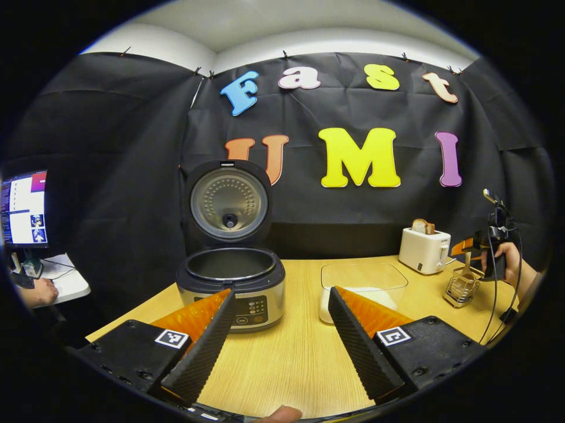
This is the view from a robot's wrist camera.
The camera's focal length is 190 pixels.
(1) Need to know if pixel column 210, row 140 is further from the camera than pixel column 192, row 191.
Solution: Yes.
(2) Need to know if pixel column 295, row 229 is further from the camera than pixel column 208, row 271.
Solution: Yes.
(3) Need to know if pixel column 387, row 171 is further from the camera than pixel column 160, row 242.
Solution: No.
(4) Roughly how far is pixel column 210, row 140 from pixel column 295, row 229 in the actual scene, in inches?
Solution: About 25.9 inches.
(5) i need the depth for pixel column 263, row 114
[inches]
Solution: About 31.3 inches.
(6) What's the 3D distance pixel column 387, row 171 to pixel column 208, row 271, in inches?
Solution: About 27.6 inches.
